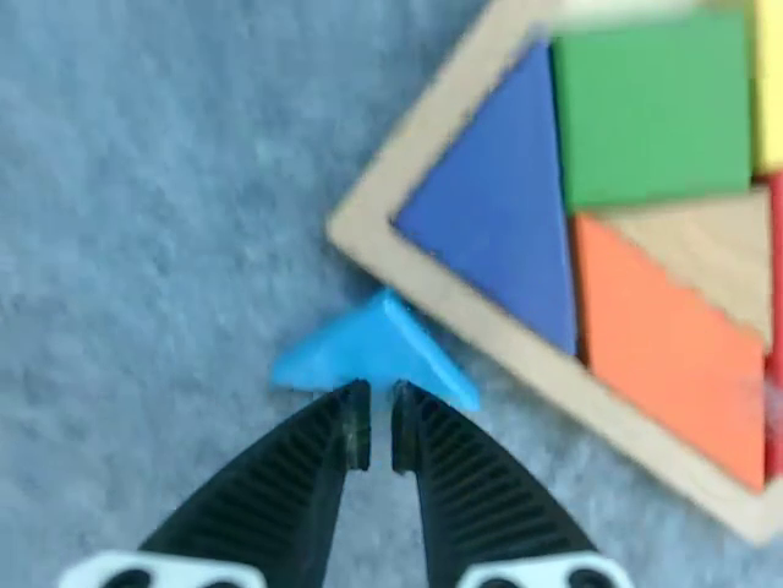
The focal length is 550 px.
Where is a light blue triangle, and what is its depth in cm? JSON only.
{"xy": [373, 355], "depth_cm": 11.6}
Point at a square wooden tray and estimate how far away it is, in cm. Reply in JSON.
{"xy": [438, 124], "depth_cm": 10.5}
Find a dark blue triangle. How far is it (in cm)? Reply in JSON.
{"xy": [502, 207], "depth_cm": 10.7}
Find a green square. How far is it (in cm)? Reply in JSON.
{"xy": [649, 104], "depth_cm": 10.3}
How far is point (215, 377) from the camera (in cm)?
12.6
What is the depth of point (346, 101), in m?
0.11
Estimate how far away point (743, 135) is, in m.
0.10
